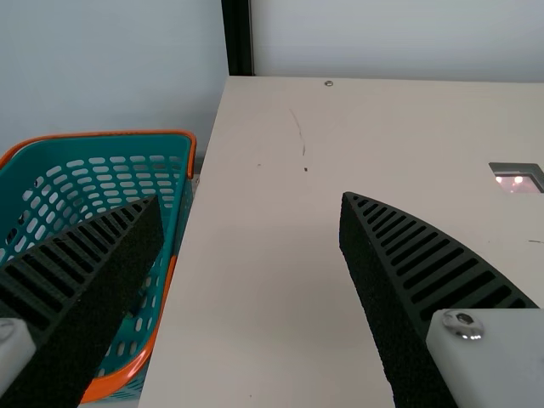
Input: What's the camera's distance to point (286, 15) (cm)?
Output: Estimated at 52.0 cm.
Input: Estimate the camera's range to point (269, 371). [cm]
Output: It's roughly 25.8 cm from the lens.
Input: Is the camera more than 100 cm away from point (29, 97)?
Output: No.
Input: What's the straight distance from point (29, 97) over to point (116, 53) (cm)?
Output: About 22.2 cm, straight-line.
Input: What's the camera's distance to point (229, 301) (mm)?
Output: It's about 296 mm away.
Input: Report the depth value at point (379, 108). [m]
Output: Point (379, 108) sits about 0.489 m away.
